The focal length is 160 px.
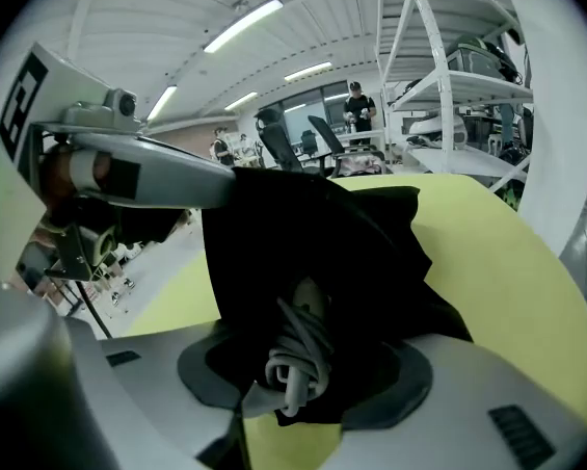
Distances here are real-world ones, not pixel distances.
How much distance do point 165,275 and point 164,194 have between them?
225.7cm

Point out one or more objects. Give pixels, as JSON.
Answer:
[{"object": "coiled cord", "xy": [299, 359]}]

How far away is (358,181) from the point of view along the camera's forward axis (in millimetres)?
412

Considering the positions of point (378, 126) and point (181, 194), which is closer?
point (181, 194)

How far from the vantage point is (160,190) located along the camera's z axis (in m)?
0.062

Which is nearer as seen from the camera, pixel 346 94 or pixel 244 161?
pixel 244 161

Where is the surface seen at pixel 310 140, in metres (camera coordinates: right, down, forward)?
(0.540, -3.243, 4.931)

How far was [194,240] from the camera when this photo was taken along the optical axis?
2.199 meters

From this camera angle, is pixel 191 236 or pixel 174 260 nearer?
pixel 174 260

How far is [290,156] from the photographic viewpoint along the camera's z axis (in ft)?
4.464

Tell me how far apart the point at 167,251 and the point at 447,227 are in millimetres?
3064

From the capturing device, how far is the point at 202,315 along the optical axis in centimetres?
19.2

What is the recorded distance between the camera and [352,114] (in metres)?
2.027

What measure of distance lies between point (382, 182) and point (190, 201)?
428 mm

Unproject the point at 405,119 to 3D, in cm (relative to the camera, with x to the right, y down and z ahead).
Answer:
(307.7, -326.3, 318.5)

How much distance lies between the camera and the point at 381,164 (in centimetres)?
94.3

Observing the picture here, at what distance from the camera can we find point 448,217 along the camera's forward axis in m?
0.195

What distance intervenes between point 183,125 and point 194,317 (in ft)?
18.833
